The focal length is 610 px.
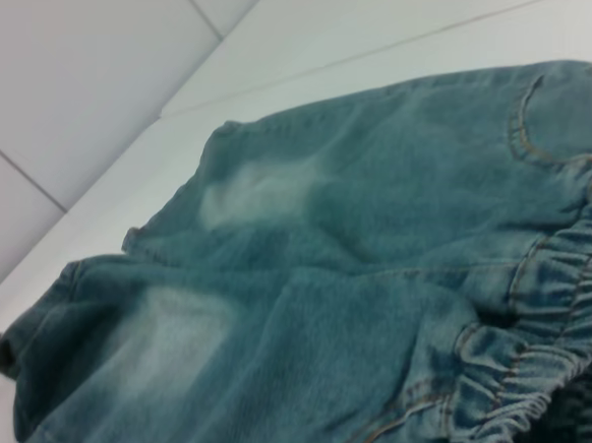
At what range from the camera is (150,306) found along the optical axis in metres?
0.46

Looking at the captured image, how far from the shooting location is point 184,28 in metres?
1.01

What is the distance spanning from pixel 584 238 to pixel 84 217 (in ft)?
2.29

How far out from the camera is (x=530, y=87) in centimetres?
35.6

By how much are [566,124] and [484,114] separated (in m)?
0.06

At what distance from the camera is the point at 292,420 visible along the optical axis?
0.891 ft

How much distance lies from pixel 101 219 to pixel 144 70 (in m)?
0.31

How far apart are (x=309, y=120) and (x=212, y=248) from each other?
6.51 inches

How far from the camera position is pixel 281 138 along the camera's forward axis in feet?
1.85

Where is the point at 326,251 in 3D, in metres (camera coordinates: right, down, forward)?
(0.017, 0.017, 0.355)

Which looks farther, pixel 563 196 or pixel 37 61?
pixel 37 61

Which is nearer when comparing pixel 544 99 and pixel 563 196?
pixel 563 196

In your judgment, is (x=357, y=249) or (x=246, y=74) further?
(x=246, y=74)

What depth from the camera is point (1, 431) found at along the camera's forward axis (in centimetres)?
51.2

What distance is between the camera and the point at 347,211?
1.230ft

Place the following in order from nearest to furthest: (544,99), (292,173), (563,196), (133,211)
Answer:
(563,196), (544,99), (292,173), (133,211)

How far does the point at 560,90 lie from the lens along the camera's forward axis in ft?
1.10

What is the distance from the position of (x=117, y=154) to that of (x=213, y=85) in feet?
0.63

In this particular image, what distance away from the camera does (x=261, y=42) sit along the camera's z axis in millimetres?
886

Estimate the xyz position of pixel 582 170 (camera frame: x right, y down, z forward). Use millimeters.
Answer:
(128, -23, 277)

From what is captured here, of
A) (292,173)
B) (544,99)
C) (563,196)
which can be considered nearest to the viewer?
(563,196)

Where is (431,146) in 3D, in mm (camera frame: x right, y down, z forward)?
(83, -46, 375)

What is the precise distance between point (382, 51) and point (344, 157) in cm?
18.7
